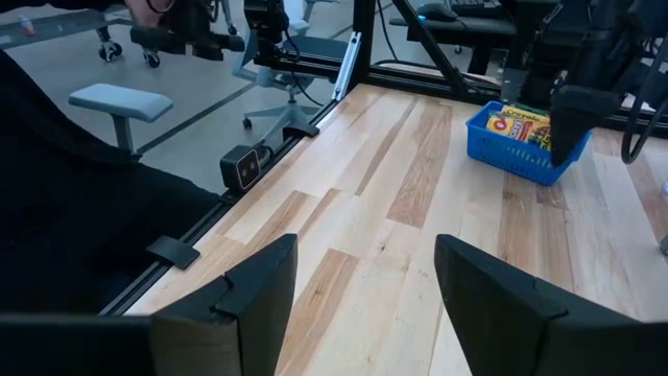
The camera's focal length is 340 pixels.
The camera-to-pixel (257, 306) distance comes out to 3 inches.
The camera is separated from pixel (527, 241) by 16 inches.
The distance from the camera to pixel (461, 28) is 38 inches.
